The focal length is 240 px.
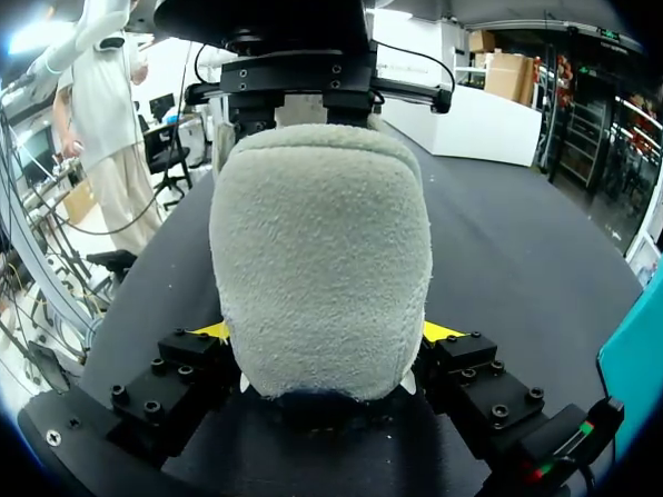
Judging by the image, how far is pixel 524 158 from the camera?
0.384 metres

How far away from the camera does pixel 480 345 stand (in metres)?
0.069

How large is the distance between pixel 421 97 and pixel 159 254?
25.7 cm

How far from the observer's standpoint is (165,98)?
9.779ft

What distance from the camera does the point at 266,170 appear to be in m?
0.052

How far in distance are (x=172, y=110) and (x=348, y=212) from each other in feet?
6.855

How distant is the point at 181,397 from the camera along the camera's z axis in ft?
0.156

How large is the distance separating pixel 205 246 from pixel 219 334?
0.458 ft

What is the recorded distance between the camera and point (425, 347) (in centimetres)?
8.5

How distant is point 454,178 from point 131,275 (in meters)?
0.424

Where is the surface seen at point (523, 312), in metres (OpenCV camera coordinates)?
(0.146, 0.051, 0.131)

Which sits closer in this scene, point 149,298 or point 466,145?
point 149,298

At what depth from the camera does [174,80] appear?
9.318 feet

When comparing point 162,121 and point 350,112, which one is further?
point 162,121

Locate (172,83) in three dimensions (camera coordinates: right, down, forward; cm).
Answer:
(-303.0, -309.0, 287.5)

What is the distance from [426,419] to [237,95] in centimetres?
20.9

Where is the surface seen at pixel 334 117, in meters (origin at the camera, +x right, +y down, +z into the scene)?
(0.002, -0.072, 0.115)

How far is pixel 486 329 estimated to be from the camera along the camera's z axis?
126 mm

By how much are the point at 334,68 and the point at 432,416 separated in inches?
7.46

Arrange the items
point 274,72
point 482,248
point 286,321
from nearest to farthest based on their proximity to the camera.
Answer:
point 286,321, point 274,72, point 482,248

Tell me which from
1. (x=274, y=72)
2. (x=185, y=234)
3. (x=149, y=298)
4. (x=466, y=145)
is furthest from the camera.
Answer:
(x=466, y=145)

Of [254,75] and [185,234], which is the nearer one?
[254,75]

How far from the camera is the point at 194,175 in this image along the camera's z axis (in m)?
1.638
